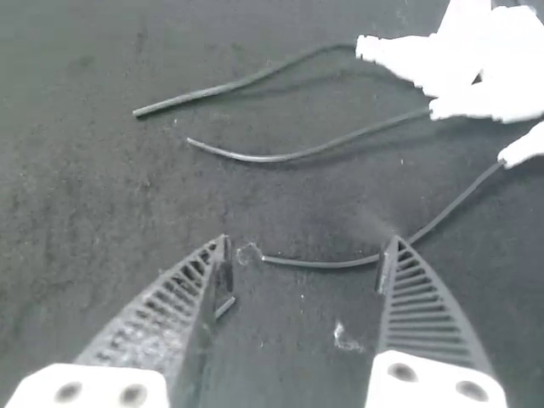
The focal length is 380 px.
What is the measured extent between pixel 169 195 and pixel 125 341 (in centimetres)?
12.0

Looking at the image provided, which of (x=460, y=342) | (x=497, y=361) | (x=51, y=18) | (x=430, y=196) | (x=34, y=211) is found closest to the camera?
(x=460, y=342)

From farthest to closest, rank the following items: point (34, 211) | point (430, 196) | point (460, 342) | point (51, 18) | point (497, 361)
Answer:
point (51, 18) → point (34, 211) → point (430, 196) → point (497, 361) → point (460, 342)

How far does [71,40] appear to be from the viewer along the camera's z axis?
243 mm

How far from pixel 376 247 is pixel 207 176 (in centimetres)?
9.1

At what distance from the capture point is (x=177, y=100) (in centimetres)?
21.8

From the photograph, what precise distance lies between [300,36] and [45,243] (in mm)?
178

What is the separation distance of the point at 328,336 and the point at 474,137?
0.120 m

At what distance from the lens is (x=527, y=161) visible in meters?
0.184

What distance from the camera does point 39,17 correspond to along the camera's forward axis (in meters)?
0.253

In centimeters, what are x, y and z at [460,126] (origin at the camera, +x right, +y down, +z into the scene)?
(9.7, -3.6, 19.4)

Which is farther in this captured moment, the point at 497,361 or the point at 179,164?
the point at 179,164

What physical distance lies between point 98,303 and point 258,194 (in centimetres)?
9.2

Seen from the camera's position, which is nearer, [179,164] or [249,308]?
[249,308]

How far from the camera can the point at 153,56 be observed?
0.231m

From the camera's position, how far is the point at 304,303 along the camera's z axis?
0.173 metres

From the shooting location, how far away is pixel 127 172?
8.12 inches

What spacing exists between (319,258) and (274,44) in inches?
5.02

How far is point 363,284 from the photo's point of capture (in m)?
0.173

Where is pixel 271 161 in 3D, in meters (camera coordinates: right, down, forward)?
(0.002, -0.019, 0.199)

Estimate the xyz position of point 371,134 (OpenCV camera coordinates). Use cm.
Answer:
(5.3, -3.3, 19.8)

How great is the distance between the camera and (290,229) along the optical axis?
0.609 feet

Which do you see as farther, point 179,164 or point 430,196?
point 179,164
